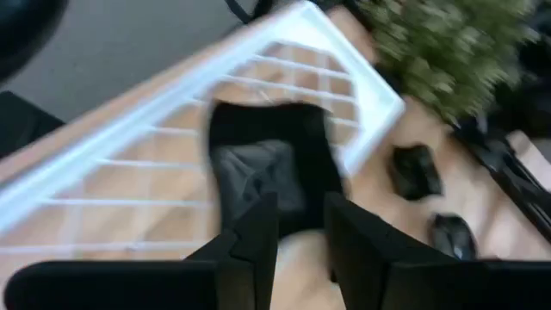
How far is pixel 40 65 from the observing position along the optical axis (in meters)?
1.052

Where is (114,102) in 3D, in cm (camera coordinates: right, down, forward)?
(-18.7, -6.3, 31.7)

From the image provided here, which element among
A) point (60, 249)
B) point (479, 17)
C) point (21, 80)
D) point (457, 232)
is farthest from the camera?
point (21, 80)

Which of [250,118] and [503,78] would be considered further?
[503,78]

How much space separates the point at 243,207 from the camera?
17.8 cm

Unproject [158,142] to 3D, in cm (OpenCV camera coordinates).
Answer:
(-8.0, -1.0, 18.7)

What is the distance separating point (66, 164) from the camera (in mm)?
159

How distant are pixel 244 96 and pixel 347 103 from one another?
0.097 m

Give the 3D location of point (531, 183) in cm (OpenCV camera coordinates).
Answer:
(49.0, 5.0, 53.2)

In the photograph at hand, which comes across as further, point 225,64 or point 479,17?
point 479,17

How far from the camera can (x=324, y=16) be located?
257mm

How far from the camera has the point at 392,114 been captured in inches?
10.43

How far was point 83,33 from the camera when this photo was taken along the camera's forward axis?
115.2 cm

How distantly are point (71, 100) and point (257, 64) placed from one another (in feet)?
3.755

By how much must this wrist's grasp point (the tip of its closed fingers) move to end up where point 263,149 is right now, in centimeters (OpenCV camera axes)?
(-2.0, -2.5, 8.6)

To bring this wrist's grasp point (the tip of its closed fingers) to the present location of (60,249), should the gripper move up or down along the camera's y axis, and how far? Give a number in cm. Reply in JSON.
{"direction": "down", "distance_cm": 3.1}

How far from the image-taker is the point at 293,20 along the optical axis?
9.88 inches

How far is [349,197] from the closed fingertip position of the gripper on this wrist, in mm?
312

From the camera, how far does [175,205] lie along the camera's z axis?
0.180m

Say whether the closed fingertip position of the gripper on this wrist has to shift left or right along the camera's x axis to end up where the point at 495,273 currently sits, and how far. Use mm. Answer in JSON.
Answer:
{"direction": "right", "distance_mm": 18}

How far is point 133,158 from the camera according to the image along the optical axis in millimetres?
178

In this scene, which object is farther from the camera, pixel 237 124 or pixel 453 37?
pixel 453 37

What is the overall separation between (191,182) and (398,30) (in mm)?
300

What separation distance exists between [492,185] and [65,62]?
1.437m

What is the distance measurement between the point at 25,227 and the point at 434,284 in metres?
0.191

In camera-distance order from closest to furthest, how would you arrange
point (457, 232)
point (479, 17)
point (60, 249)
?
1. point (60, 249)
2. point (479, 17)
3. point (457, 232)

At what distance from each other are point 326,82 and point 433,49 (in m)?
0.157
